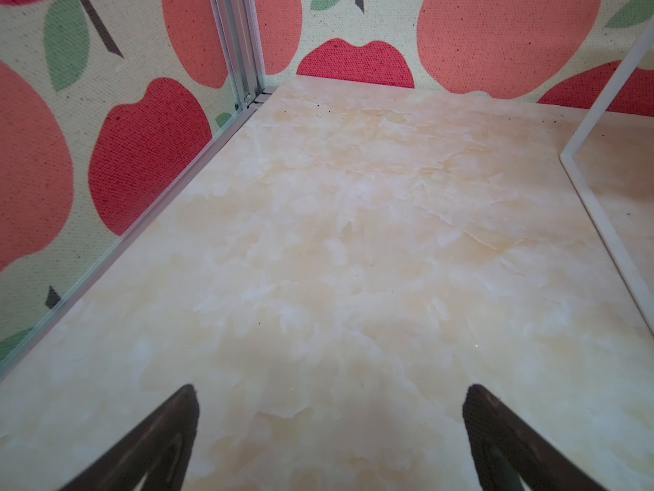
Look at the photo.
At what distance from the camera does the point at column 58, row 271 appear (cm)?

The depth is 24.1 cm.

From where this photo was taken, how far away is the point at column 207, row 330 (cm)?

Looks like 17.2 cm.

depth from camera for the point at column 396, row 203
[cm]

About 23.9 cm.

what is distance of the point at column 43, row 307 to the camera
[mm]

The camera is 235 mm from the point at column 43, row 307.

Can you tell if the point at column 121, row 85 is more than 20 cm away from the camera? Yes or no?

Yes.

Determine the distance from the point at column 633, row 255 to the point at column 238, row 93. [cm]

Around 48.3 cm, point to point.

